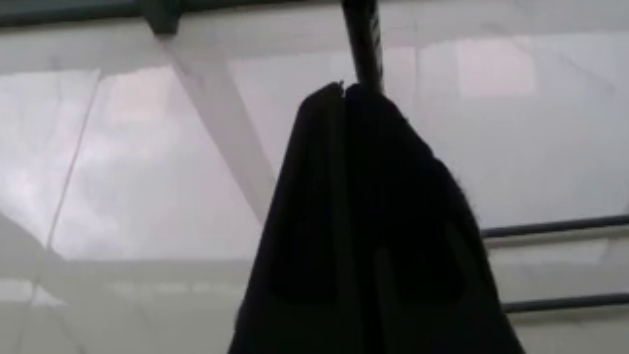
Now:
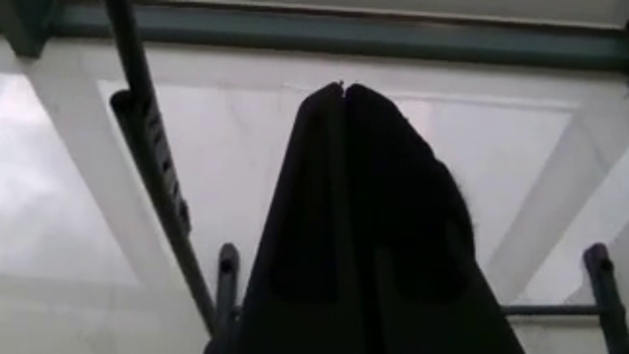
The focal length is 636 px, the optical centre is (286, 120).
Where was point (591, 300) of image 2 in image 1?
out of view
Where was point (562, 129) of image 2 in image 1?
out of view
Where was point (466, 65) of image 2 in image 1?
out of view
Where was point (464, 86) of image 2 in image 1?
[604, 0]
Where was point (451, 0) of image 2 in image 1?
out of view
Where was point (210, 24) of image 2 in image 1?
out of view
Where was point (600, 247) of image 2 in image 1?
out of view
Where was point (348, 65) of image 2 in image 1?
out of view
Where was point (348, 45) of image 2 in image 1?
out of view
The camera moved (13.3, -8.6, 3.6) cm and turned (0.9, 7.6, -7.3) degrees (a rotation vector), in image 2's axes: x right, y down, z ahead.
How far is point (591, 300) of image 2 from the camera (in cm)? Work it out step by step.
Same point in image 1: out of view, so can't triangulate
Estimated depth ~ 118.8 cm
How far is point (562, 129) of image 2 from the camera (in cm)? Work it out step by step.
Same point in image 1: out of view, so can't triangulate
Estimated depth ~ 140.8 cm
